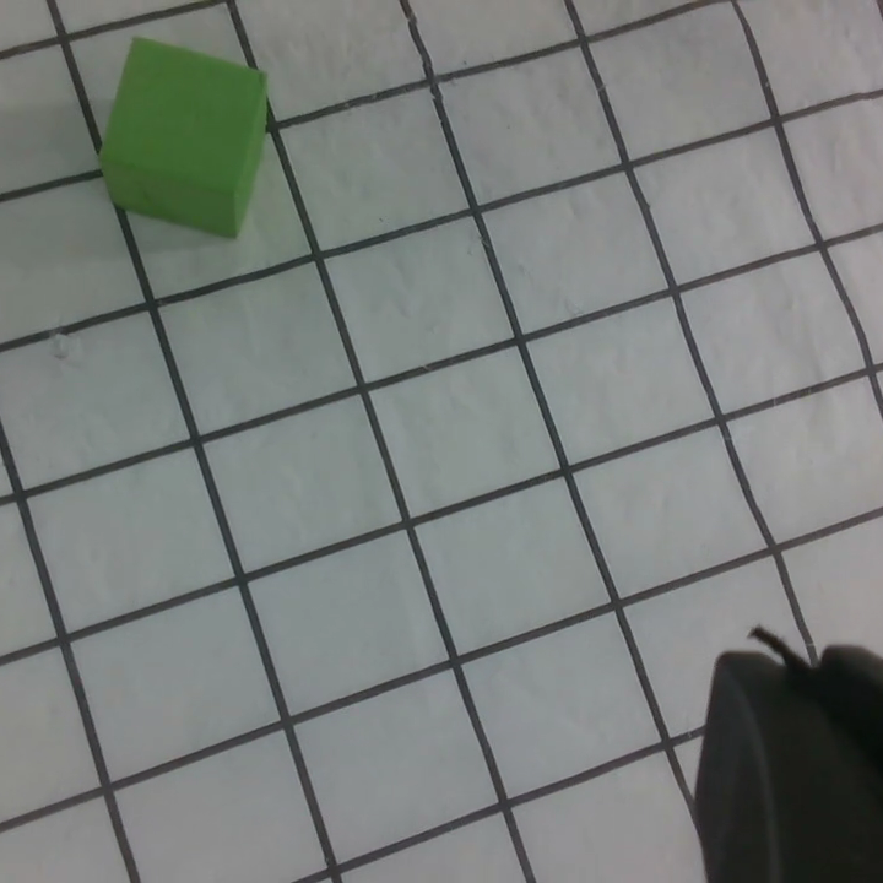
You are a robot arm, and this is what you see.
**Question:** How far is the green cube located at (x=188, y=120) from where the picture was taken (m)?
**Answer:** 0.280 m

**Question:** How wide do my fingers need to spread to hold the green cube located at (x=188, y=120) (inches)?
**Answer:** 1.5 in

